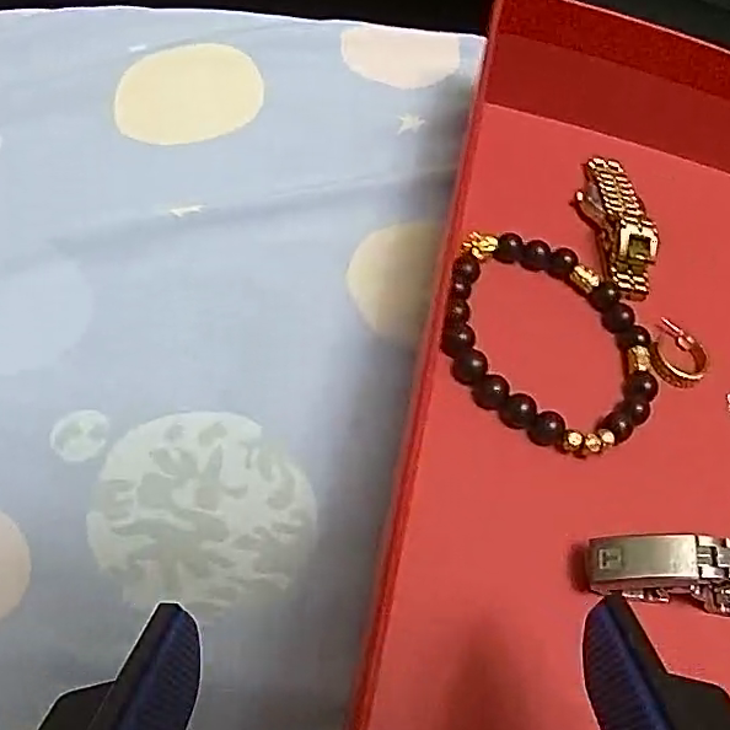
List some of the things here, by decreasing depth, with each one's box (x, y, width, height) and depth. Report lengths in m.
1. gold wristwatch: [574, 157, 86, 144], 0.208 m
2. black bead bracelet: [440, 234, 219, 223], 0.183 m

